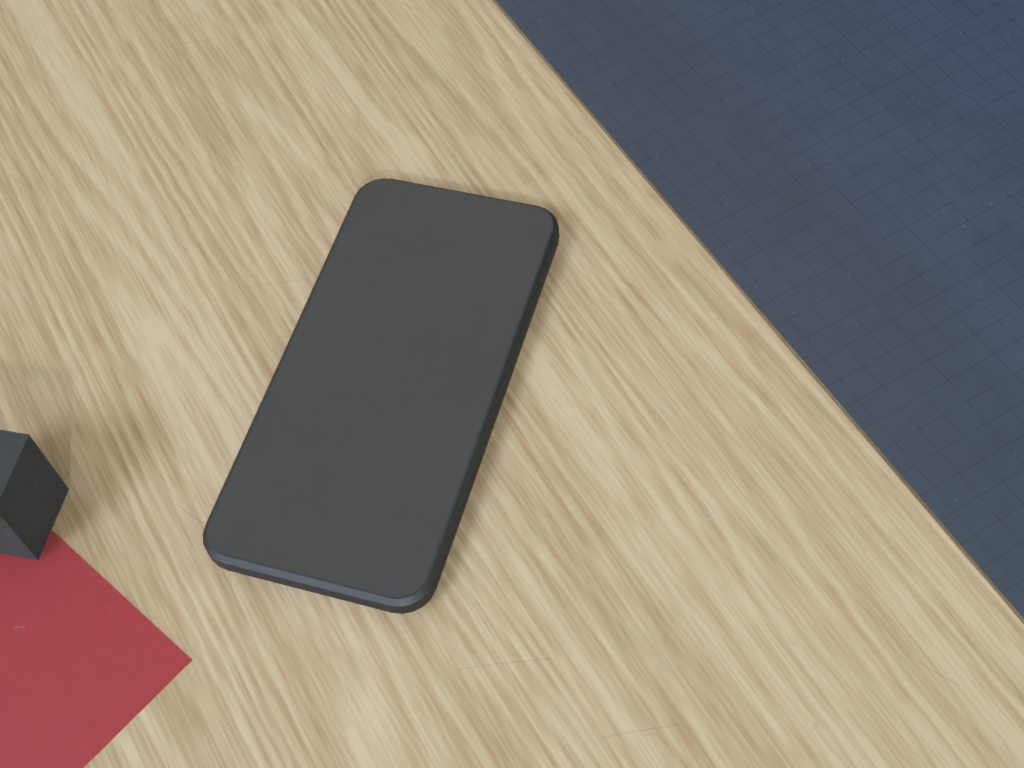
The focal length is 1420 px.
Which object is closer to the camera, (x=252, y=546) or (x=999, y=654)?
(x=999, y=654)

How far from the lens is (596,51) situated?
160.0 cm

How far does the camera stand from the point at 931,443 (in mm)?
1303

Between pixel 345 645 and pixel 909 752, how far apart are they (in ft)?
0.497

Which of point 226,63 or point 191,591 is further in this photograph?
point 226,63

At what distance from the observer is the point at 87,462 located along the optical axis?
0.428 meters

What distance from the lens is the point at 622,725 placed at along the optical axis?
1.219ft

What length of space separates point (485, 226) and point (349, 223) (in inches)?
1.75

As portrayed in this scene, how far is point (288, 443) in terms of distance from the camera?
0.416 metres

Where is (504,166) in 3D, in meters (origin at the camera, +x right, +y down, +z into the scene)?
(-0.003, -0.073, 0.477)

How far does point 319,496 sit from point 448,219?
0.343ft

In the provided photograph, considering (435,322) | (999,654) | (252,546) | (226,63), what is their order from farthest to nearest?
(226,63) → (435,322) → (252,546) → (999,654)

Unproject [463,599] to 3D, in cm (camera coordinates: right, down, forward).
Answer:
(-1.3, 6.0, 39.4)

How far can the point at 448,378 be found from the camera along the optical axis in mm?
424

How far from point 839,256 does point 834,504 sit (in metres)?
1.062

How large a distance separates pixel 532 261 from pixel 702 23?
1.242 meters

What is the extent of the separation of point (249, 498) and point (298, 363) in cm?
4.7

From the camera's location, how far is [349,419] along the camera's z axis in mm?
419

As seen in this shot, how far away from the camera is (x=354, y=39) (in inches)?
20.25

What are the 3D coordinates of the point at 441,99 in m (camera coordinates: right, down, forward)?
(-0.025, -0.099, 0.495)

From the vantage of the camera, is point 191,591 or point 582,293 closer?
point 191,591

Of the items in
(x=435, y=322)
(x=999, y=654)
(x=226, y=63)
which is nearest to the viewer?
(x=999, y=654)

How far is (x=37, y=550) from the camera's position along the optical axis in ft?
1.343
